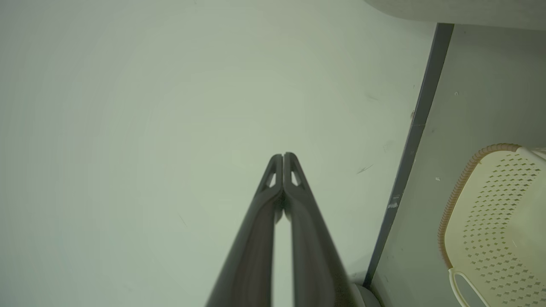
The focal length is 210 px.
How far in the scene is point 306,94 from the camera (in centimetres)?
53.3

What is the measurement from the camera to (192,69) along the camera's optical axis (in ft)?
1.547

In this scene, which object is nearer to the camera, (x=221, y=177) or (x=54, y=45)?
(x=54, y=45)

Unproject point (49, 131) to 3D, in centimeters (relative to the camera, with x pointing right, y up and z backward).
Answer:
(-55.4, 5.3, -50.3)

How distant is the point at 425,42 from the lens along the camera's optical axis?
19.09 inches

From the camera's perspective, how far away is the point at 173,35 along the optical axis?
1.410ft

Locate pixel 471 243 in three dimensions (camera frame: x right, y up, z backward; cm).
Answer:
(39.8, -17.9, -40.4)

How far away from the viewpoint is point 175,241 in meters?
0.796

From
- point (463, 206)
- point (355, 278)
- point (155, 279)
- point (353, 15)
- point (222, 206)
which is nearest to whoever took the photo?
point (463, 206)

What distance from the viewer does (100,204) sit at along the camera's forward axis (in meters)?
0.654

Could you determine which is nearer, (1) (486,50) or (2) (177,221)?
(1) (486,50)

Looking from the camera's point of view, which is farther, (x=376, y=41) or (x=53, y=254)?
(x=53, y=254)

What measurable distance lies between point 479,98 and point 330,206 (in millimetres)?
521

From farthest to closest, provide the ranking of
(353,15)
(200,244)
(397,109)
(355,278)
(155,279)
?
(355,278), (155,279), (200,244), (397,109), (353,15)

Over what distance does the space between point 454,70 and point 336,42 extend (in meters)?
0.293

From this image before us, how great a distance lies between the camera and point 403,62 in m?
0.508

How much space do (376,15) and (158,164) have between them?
0.658m

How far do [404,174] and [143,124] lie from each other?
31.95 inches

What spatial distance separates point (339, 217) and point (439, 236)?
42.5cm

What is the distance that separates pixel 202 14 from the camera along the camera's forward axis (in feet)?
1.362

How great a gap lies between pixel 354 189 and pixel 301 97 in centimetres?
40.2

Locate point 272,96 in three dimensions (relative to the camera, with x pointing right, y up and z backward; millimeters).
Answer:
(2, 142, -526)

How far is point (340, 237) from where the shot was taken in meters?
0.904
